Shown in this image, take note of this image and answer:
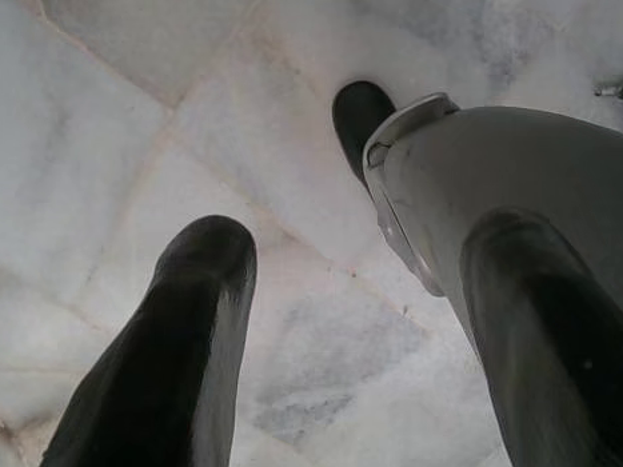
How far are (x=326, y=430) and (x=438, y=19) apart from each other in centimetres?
50.1

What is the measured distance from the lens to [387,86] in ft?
1.88

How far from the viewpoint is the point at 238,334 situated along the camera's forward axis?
0.09 metres

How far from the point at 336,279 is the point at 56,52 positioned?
1.294 feet

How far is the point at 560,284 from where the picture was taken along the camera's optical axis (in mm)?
74

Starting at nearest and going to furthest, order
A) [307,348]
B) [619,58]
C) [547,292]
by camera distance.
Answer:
[547,292] < [619,58] < [307,348]

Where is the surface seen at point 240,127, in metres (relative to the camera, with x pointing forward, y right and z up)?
(0.588, -0.076, 0.115)

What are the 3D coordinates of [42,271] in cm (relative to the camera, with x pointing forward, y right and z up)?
(64.2, -32.0, -4.5)

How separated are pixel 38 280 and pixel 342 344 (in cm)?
37.3

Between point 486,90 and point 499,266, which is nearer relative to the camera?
point 499,266

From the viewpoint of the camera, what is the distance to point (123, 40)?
567mm

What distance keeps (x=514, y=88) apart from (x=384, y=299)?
0.27 meters

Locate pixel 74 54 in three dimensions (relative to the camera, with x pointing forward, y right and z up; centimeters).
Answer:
(57.2, -25.3, 19.1)

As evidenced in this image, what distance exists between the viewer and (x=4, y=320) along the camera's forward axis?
0.66 m

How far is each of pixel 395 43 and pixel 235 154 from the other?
0.683 ft

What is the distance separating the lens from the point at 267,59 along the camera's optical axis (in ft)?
1.86

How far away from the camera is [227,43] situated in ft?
1.85

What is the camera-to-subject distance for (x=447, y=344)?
2.111 ft

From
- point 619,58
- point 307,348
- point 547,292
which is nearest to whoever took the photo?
point 547,292

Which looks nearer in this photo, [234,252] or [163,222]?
[234,252]

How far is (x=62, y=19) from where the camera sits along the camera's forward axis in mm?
563
